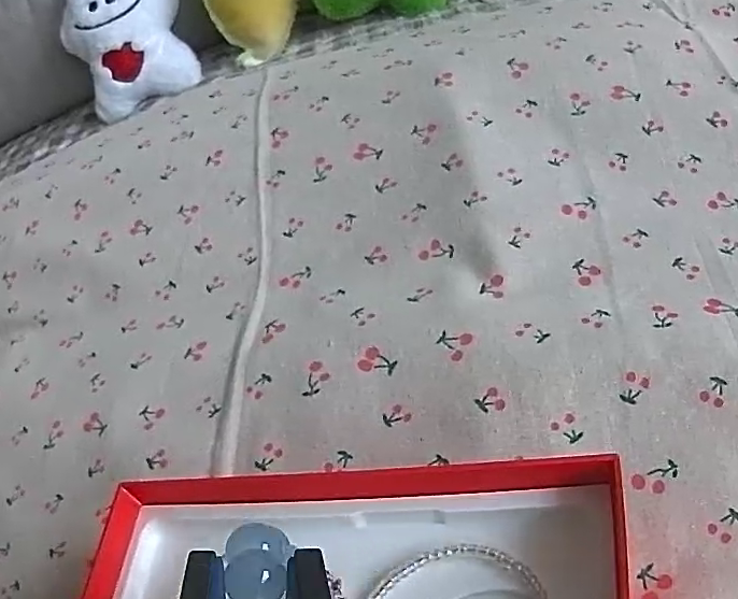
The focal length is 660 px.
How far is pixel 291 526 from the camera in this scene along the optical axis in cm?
21.5

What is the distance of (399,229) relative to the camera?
0.354 metres

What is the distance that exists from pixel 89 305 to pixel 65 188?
0.379ft

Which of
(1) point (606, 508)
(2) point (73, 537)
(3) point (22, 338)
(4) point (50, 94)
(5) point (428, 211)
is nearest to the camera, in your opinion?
(1) point (606, 508)

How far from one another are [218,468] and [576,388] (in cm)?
16.0

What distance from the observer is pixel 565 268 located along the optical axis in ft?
1.009

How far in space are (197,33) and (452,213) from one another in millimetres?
395

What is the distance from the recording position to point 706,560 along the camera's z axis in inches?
7.69

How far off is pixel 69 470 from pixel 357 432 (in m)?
0.161

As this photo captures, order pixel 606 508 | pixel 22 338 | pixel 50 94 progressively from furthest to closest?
1. pixel 50 94
2. pixel 22 338
3. pixel 606 508

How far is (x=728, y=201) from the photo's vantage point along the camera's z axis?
30.5cm

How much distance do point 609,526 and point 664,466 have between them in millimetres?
61

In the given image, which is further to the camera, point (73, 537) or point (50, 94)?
point (50, 94)

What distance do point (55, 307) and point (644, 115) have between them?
1.288 feet

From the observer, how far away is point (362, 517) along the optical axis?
210 millimetres

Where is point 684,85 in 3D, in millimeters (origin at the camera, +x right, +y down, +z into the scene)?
(188, -130, 344)

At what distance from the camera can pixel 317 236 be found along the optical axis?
376mm

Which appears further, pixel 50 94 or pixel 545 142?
pixel 50 94

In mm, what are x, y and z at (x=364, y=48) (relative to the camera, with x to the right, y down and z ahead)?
(2, -182, 456)

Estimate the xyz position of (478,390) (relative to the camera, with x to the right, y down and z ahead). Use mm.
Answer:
(45, 36, 267)

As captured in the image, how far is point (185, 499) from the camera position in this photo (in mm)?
230

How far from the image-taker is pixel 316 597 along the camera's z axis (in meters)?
0.093

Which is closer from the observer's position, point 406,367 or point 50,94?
point 406,367
